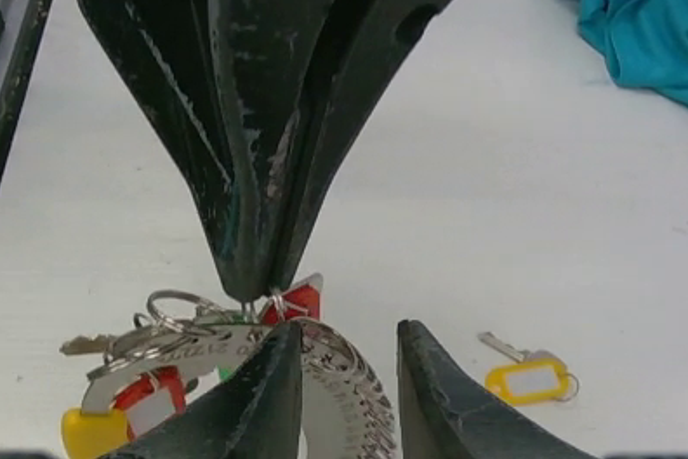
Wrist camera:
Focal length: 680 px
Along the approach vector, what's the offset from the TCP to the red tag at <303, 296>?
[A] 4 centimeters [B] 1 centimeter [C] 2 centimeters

C

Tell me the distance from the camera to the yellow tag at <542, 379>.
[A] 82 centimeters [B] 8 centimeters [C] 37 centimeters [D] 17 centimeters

C

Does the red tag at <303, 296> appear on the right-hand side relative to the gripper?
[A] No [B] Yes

A

